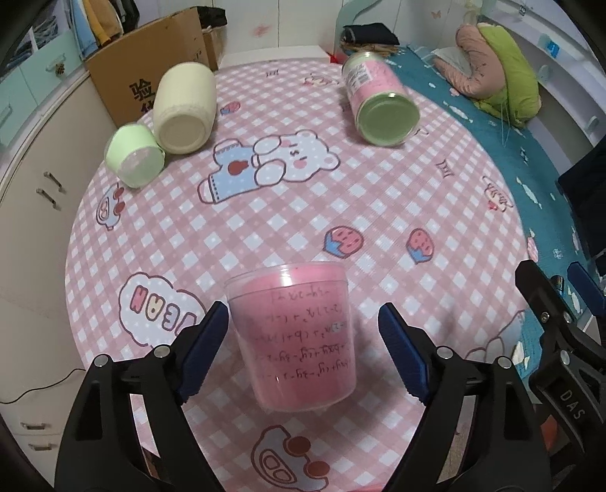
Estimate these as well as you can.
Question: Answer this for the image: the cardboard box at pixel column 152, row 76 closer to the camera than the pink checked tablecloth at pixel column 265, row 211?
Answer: no

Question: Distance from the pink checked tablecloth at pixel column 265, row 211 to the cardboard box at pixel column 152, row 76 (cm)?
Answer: 94.2 cm

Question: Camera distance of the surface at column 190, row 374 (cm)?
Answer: 6.8 cm

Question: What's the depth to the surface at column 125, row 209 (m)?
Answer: 0.193 m

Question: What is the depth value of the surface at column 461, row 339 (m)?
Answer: 0.144 m

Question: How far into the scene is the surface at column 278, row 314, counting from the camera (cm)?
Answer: 9.6 cm

